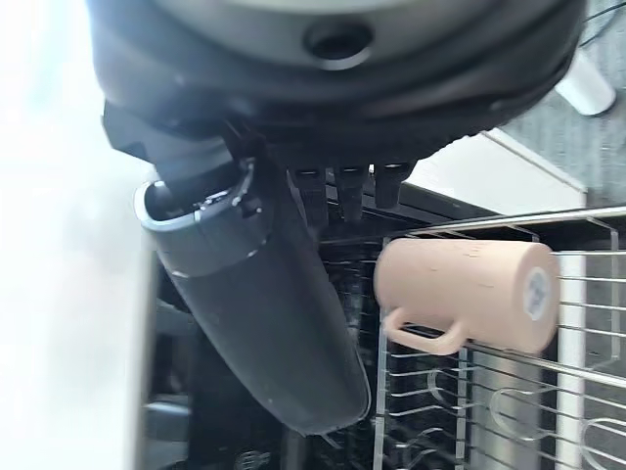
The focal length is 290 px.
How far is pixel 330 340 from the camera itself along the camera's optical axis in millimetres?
67

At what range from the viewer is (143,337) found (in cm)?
14.5

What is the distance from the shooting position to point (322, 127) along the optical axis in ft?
0.176

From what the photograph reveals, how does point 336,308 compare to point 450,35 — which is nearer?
point 450,35

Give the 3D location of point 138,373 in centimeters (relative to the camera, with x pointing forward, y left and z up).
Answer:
(14.3, 8.5, -6.2)

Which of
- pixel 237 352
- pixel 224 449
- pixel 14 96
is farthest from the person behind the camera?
pixel 224 449

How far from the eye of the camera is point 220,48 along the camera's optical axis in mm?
42

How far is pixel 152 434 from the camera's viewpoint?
15.1 cm

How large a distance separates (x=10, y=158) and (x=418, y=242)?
0.245 m

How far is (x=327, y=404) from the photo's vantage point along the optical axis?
75 millimetres

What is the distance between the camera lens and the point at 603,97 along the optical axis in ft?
1.950

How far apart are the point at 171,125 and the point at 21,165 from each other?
0.120 m

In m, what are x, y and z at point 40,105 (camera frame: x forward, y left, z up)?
(0.125, 0.117, 0.060)

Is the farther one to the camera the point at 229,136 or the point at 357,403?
the point at 357,403

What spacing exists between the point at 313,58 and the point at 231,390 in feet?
0.615

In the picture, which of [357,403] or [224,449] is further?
[224,449]

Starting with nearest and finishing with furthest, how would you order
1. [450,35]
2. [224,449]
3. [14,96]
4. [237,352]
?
[450,35]
[237,352]
[14,96]
[224,449]

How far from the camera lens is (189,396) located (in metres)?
0.165

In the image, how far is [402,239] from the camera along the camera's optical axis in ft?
0.829

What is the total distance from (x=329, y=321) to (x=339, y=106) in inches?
1.72

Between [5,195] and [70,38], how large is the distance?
7.5cm

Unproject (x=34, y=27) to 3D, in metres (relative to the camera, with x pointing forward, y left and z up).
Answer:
(0.125, 0.122, 0.096)
